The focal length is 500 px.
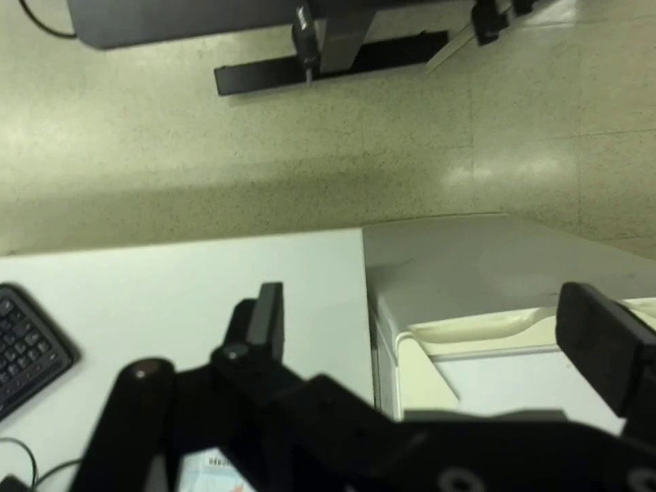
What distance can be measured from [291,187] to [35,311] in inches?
31.84

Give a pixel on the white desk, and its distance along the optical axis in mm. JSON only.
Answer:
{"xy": [176, 280], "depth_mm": 719}

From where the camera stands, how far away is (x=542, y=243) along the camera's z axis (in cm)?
97.5

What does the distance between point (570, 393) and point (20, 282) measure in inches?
29.72

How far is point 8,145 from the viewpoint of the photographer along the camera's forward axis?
4.586ft

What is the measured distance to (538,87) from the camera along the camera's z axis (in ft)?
4.482

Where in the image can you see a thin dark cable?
[5,440]

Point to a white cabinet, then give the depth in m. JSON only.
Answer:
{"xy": [518, 383], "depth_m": 0.607}

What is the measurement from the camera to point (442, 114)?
4.526ft

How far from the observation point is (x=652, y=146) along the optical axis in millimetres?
1388

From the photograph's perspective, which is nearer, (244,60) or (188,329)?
(188,329)

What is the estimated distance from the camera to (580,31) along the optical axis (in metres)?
1.343

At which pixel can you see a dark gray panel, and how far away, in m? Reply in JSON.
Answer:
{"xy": [184, 20], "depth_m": 0.486}

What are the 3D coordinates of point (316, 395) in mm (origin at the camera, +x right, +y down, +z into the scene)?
(-2, 28, 93)

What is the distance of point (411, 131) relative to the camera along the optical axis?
138.7 cm

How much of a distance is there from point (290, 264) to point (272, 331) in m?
0.589

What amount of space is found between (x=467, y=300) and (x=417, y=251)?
34.4 cm

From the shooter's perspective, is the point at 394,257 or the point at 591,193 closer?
the point at 394,257

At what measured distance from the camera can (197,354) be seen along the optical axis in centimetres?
73.7

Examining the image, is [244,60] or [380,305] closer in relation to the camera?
[380,305]

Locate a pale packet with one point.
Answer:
[211, 475]

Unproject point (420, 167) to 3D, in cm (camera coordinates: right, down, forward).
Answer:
(25.9, -21.9, 140.2)

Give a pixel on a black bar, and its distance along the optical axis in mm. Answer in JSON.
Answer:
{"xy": [257, 76], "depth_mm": 1308}
